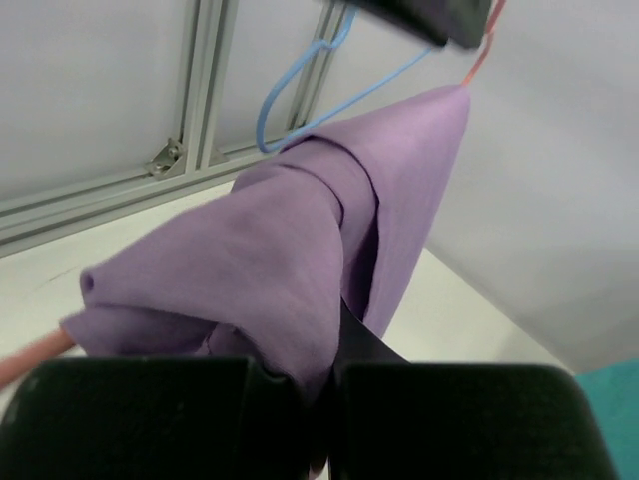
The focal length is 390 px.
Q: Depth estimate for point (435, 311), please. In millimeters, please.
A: About 564 mm.
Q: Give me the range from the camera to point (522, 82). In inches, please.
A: Close to 20.0 in.
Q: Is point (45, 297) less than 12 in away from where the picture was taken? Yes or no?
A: No
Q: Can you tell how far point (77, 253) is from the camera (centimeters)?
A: 42.6 cm or so.
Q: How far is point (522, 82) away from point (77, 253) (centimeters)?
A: ~58.2 cm
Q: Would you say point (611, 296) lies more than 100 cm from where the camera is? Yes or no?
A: No
